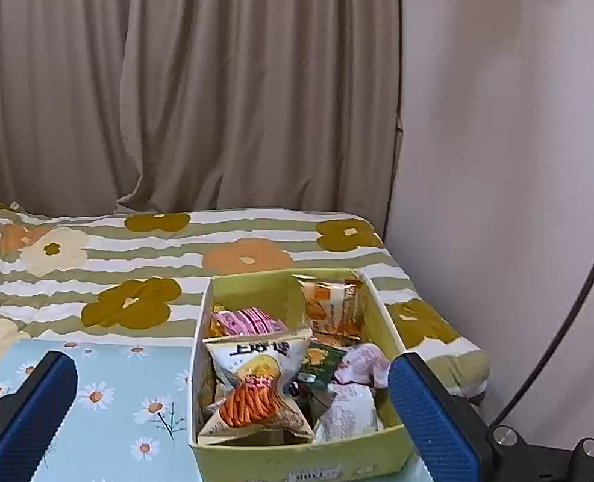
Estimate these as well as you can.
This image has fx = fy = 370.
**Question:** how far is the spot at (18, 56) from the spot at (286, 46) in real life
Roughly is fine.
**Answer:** 1200 millimetres

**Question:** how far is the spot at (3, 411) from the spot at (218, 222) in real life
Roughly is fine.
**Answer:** 1359 millimetres

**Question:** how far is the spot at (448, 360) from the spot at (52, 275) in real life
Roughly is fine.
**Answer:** 1192 millimetres

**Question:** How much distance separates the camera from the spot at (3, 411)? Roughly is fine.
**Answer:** 62 millimetres

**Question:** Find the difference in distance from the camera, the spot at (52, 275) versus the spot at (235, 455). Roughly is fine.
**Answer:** 721 millimetres

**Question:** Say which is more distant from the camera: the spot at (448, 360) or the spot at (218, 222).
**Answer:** the spot at (218, 222)

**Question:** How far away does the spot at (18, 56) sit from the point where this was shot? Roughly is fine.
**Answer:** 1153 millimetres

